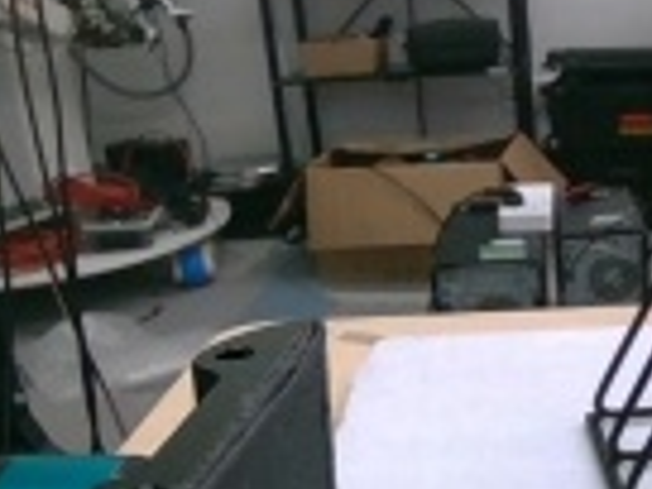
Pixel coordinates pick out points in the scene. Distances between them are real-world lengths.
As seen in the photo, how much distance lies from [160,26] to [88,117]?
67.7 centimetres

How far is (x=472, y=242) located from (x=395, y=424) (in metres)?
1.283

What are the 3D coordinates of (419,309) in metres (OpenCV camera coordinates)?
(0.224, 0.152, 2.452)

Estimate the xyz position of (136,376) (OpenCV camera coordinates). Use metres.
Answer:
(-0.384, 0.281, 2.284)

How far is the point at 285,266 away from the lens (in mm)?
2978

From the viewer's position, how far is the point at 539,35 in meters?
3.190

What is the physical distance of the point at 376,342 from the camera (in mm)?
502

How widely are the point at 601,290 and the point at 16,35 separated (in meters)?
1.508

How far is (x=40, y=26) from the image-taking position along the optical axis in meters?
2.651

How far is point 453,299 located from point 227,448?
149.9 centimetres

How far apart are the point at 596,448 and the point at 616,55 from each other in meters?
2.602

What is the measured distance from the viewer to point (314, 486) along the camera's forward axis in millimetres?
113

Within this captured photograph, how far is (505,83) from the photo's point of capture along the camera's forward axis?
3252 millimetres

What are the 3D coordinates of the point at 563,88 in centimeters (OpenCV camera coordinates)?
(64.2, -42.3, 279.0)

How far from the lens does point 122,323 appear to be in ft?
8.696

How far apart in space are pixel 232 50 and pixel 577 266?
6.435 feet

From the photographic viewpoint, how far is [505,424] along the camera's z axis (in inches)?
14.28

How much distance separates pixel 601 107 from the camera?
274.9 cm
